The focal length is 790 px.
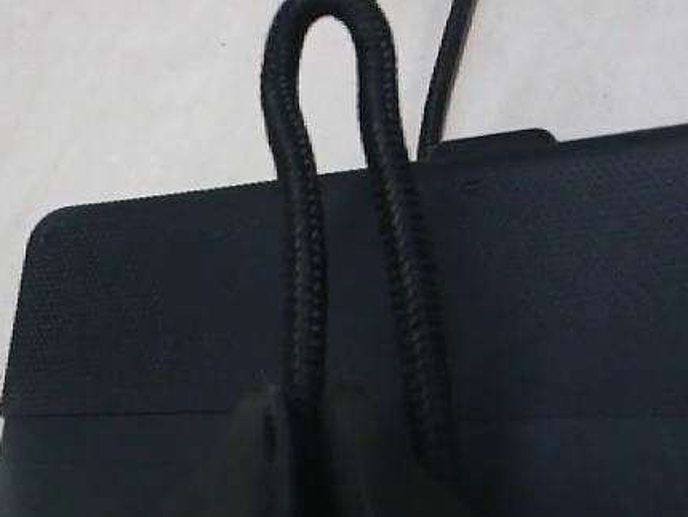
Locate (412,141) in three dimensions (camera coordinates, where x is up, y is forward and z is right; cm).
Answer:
(4.0, 27.3, 2.3)

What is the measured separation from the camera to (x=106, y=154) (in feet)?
1.076

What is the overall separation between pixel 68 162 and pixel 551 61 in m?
0.201

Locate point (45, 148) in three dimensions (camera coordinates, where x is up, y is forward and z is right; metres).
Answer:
(0.049, 0.344, -0.132)

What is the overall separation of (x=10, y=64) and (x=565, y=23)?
259 mm

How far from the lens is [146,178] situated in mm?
314

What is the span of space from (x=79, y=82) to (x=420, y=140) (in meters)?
0.171

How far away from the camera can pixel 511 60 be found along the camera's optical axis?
0.878ft

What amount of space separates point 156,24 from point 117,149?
61 mm

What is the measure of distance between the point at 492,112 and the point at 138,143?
0.480 ft

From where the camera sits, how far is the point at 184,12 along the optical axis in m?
0.340

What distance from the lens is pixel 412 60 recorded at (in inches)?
11.19

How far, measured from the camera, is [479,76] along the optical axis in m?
0.270

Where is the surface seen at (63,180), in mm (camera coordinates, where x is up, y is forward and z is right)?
(34, 332, -120)

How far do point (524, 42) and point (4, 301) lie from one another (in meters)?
0.226

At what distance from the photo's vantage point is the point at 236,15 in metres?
0.327

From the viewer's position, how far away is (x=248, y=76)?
1.024 ft

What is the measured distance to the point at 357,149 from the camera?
0.917 ft
